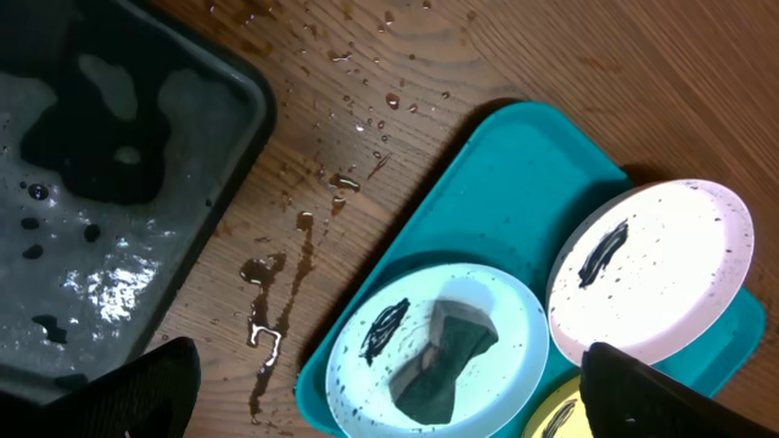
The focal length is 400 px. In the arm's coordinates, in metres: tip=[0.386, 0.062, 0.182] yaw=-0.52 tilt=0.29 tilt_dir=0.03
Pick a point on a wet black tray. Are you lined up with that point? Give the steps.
Wet black tray: at (139, 108)
Going straight down, the gripper lands at: (320, 188)
Error right in the picture ≈ -0.102 m
Error up in the picture ≈ 0.052 m
Picture right, in the arm's axes = (cos(yaw), sin(yaw)) = (cos(-0.52), sin(-0.52)) = (0.868, -0.497)
Picture up, in the arm's axes = (-sin(yaw), cos(yaw)) = (0.497, 0.868)
Move = error right × picture right + error up × picture up = -0.102 × (0.868, -0.497) + 0.052 × (0.497, 0.868) = (-0.063, 0.096) m
Target = tip + move = (0.386, 0.062) + (-0.063, 0.096) = (0.323, 0.158) m
Distance to move = √((-0.063)² + 0.096²) = 0.115 m
Lined up (within 0.02 m)? 0.115 ≥ 0.02, so no
